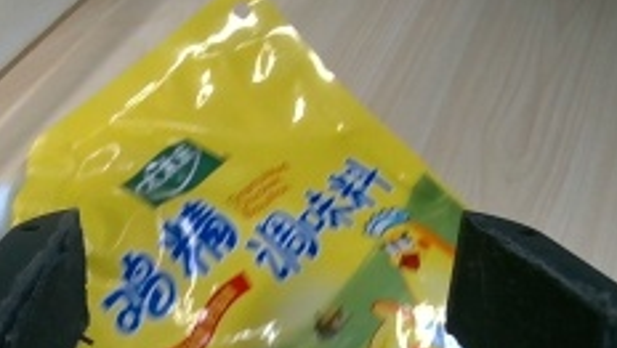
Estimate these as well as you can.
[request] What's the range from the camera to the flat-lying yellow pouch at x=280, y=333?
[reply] Estimated at 16.4 centimetres.
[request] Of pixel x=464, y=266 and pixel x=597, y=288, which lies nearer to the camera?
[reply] Pixel x=597, y=288 is the nearer one.
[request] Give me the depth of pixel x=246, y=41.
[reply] Looks like 22.3 centimetres.
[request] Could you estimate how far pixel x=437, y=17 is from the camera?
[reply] 30.7 centimetres, roughly.
